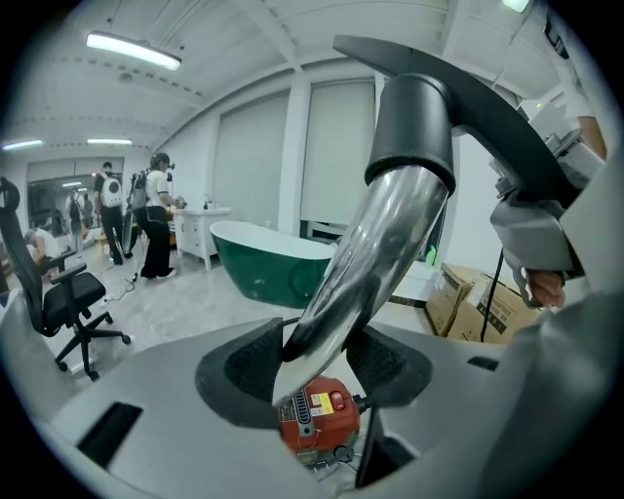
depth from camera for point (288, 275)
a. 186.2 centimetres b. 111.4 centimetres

b.

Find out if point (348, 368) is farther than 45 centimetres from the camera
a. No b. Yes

b.

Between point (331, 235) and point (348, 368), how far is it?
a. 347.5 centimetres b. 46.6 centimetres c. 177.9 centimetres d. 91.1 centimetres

c.

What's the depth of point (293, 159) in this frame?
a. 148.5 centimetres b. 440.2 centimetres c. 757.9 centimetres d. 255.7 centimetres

a.

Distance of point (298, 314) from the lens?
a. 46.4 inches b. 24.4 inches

a.

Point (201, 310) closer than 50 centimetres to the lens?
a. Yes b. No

b.

